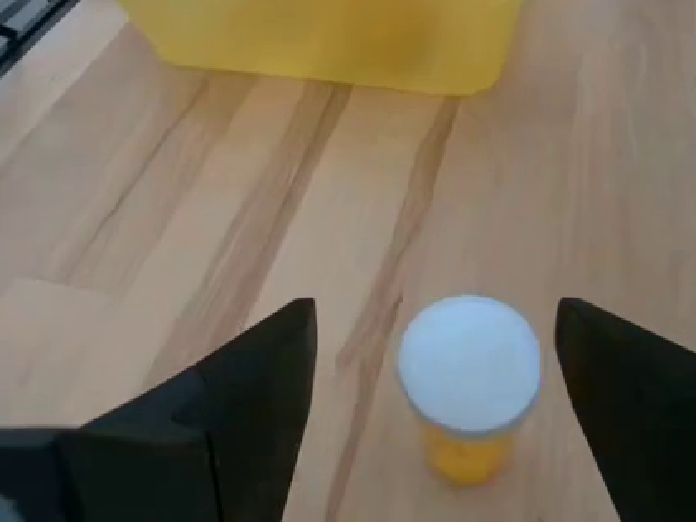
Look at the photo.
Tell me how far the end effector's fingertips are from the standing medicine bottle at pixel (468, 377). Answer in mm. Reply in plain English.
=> The distance separating the standing medicine bottle at pixel (468, 377) from the fingertips is 17 mm.
